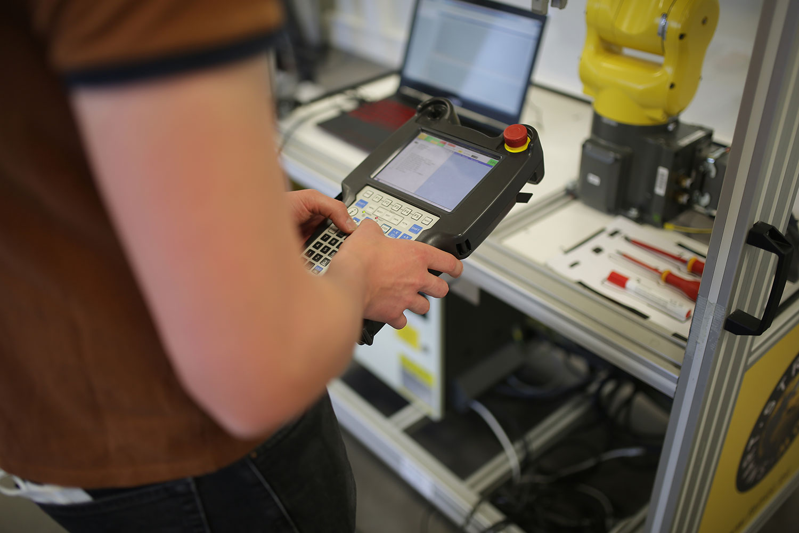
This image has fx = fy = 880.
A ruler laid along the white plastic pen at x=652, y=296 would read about 0.15 m.
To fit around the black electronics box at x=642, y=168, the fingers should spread 0.17 m.
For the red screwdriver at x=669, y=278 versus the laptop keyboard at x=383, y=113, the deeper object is the laptop keyboard.
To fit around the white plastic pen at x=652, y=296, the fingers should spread 0.02 m.
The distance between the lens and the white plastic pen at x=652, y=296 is 1.44 m.
